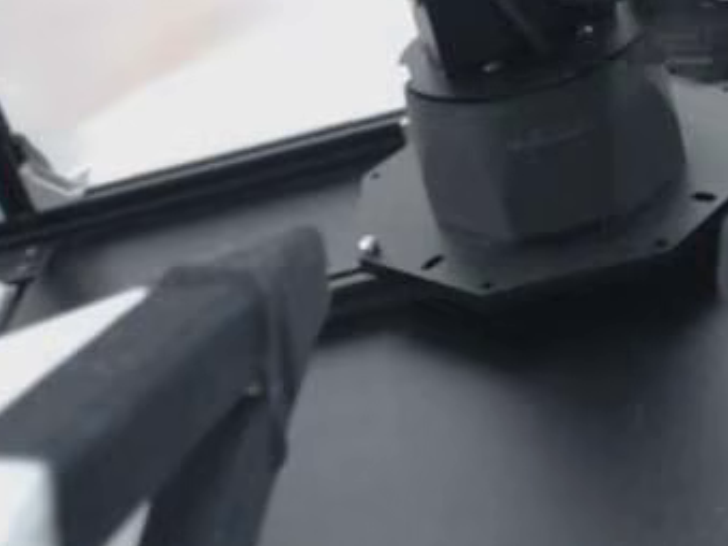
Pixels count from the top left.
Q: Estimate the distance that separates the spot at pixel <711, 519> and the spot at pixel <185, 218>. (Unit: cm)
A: 43.0 centimeters.
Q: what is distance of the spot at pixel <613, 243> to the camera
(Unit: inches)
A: 23.8 inches.
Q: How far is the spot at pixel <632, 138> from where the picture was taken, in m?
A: 0.606 meters.
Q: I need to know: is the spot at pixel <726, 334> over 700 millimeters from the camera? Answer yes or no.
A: No.
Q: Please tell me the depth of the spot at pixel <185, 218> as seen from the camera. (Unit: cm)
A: 81.9 centimeters.
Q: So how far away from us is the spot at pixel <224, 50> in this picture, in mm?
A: 832 millimeters.
